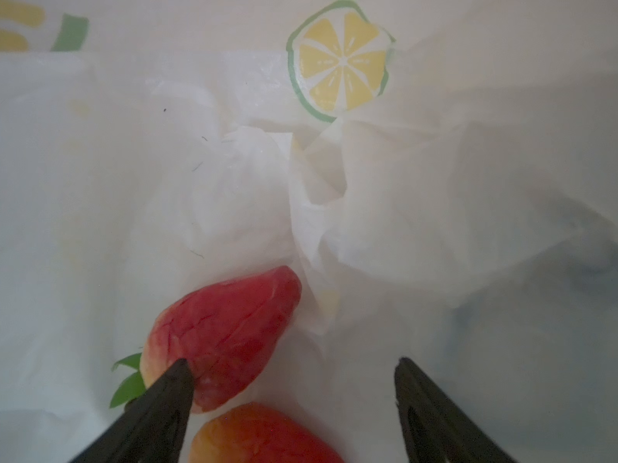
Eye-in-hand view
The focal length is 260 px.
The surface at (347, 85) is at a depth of 17 cm.
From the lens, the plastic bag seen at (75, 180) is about 18 cm away.
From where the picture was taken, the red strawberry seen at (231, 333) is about 10 cm away.
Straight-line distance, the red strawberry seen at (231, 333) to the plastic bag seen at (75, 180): 17 cm.
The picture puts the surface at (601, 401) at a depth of 12 cm.
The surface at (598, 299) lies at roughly 13 cm from the camera.
